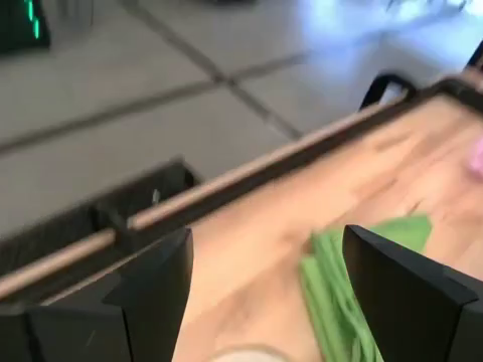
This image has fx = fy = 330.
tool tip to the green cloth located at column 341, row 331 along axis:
15.5 cm
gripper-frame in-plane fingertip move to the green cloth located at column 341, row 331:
right: 9.3 cm, then down: 19.1 cm
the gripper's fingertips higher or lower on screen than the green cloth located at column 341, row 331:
higher
